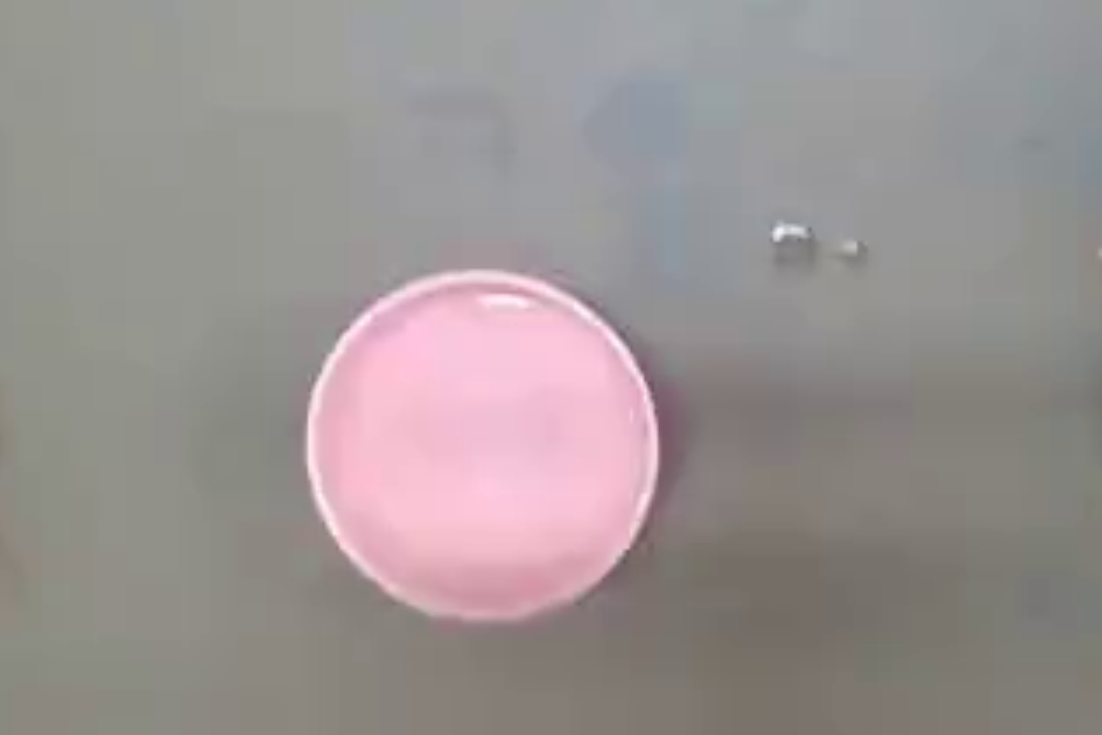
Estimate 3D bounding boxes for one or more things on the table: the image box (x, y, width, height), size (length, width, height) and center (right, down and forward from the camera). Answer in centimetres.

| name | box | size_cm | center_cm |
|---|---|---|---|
| pink plate | [308, 273, 353, 350] | [13.3, 13.1, 4.1] | [-2.4, 2.9, 54.7] |

